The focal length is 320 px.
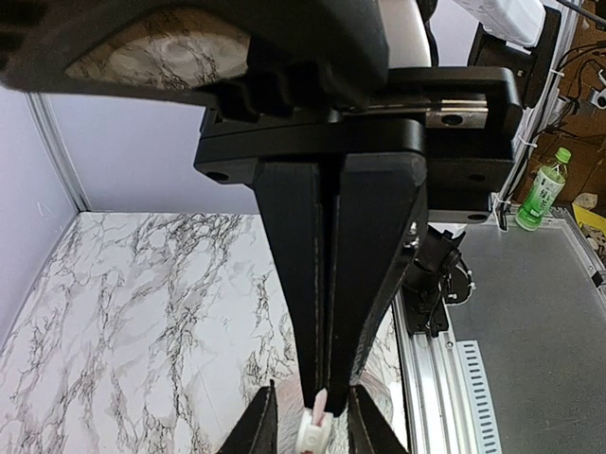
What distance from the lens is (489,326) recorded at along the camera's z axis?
0.464 meters

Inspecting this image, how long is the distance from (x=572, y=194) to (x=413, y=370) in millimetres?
2514

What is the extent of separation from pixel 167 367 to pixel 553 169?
0.815 m

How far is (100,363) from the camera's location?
1.313 feet

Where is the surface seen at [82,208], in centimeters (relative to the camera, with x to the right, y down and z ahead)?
(-57.0, -6.3, 66.8)

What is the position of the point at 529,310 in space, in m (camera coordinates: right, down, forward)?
(0.407, 0.142, 0.482)

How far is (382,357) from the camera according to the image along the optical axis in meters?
0.434

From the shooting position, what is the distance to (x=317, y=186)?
0.257 ft

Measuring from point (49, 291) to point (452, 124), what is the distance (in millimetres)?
700

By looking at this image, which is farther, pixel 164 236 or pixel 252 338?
pixel 164 236

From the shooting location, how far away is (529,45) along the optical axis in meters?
0.240

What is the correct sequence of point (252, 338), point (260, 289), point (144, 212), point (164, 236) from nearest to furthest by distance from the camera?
point (252, 338) → point (260, 289) → point (164, 236) → point (144, 212)

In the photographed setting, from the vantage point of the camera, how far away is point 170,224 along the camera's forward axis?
2.048 ft

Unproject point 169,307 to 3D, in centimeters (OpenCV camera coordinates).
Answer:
(-22.9, 12.3, 48.5)

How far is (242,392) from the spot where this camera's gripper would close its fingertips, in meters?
0.354

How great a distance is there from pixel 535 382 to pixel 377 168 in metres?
0.532

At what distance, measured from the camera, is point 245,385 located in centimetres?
40.2

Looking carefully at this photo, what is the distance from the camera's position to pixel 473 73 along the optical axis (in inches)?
2.61

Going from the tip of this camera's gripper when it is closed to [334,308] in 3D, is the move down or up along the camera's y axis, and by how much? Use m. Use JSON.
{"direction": "up", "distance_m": 0.034}

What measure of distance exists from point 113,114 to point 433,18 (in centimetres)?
61.7

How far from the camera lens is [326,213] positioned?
8.1 cm

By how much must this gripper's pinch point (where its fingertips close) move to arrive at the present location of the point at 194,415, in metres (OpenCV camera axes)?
(-0.154, 0.192, 0.271)

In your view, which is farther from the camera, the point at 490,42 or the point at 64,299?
the point at 64,299

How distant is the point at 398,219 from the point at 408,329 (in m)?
0.440

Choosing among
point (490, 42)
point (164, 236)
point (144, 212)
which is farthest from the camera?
point (144, 212)

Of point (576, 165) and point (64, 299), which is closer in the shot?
point (64, 299)

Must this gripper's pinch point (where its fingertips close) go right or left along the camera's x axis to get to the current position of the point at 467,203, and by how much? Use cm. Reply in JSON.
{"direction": "right", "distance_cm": 5.5}
